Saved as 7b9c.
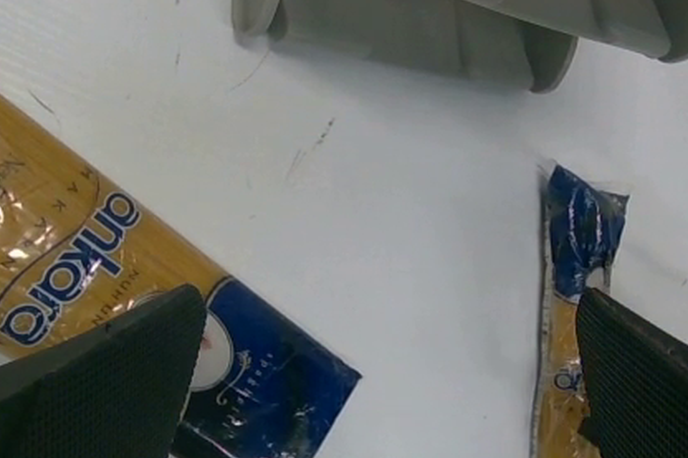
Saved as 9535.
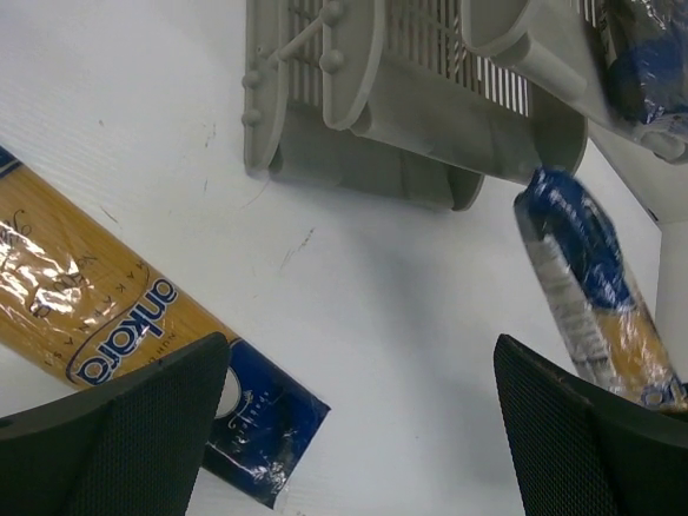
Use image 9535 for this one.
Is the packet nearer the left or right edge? right
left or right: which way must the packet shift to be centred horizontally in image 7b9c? right
